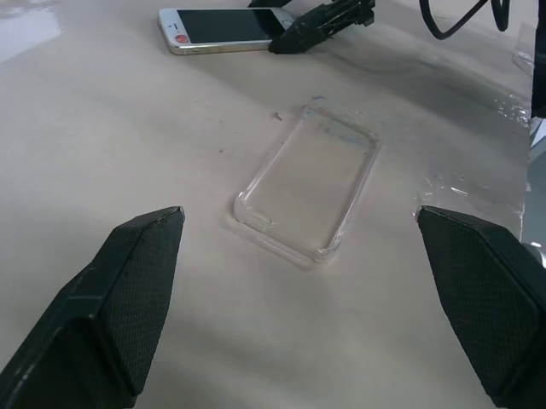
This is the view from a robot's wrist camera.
[INFO] the point at (414,39) depth from viewpoint: 13.3 inches
[INFO] the point at (211,217) camera range: 6.8 inches
[INFO] the point at (281,394) distance from viewpoint: 5.1 inches
[INFO] depth at the point at (14,272): 5.4 inches
[INFO] camera-to-point at (334,368) distance: 5.4 inches
[INFO] direct distance the point at (281,394)–the point at (211,217): 3.4 inches
[INFO] camera depth of the point at (235,112): 8.9 inches
[INFO] estimated 3D distance, the point at (414,39) to the point at (334,368): 13.0 inches
